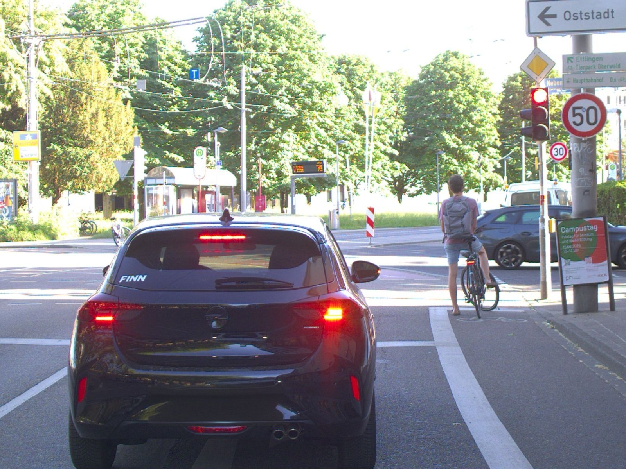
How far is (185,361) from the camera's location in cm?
686

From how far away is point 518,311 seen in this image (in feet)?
59.7

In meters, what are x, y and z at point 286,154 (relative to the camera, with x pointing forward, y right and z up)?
(76.69, -1.50, 4.53)

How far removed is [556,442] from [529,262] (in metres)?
21.5

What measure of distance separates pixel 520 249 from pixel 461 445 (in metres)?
21.3

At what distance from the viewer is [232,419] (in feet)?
22.6

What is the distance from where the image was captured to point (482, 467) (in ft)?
25.9

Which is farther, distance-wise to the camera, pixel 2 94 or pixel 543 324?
pixel 2 94

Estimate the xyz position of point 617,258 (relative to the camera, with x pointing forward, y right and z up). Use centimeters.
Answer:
(2933, 665, -52)

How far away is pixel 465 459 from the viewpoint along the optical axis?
8.04 m

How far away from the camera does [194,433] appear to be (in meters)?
6.92

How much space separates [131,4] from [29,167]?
17.8m

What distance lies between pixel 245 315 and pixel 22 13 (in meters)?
56.0

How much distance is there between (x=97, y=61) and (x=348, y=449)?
190 ft

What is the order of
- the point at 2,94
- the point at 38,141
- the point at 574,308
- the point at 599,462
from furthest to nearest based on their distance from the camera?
the point at 2,94 → the point at 38,141 → the point at 574,308 → the point at 599,462

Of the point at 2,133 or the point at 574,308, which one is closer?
the point at 574,308

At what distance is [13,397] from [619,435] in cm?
472

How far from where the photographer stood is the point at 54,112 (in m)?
62.5

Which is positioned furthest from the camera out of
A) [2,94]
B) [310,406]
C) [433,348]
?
[2,94]

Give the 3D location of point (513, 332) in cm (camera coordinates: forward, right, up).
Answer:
(1578, 235, -115)

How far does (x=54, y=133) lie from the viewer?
180ft

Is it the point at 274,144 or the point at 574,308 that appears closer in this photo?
the point at 574,308

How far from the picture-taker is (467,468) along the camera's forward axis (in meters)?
7.71
